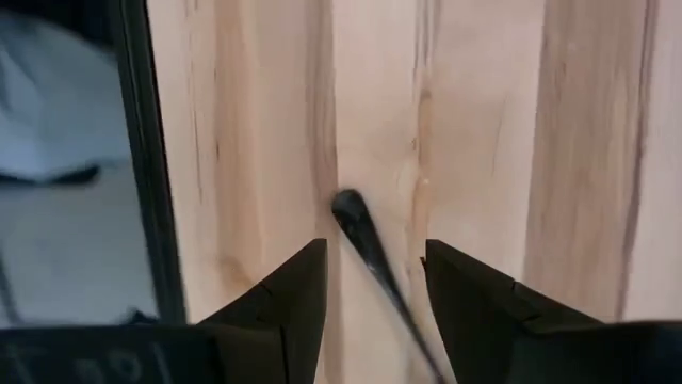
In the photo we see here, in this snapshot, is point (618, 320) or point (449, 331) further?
point (618, 320)

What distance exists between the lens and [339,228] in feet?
0.580

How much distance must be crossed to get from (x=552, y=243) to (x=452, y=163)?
0.191ft

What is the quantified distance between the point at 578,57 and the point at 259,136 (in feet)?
0.475

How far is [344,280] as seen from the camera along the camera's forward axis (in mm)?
182

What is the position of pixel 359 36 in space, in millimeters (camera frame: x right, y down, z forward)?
(5, -69, 155)

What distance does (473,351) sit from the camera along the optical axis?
2.91 inches

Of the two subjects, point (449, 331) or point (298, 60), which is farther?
point (298, 60)

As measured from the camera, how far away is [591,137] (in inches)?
5.70

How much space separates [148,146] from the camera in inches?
7.32

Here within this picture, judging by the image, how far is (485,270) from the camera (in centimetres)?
8.1

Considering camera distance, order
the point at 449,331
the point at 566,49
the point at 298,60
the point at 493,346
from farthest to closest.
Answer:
the point at 298,60
the point at 566,49
the point at 449,331
the point at 493,346

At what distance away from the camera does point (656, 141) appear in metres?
0.140

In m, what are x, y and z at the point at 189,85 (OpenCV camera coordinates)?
(-0.081, -0.054, 0.176)

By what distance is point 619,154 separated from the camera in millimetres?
144

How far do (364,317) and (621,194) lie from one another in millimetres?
132

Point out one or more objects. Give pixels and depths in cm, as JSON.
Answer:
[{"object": "dark slim utensil", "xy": [352, 213], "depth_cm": 17.0}]

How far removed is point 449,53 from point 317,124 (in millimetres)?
67
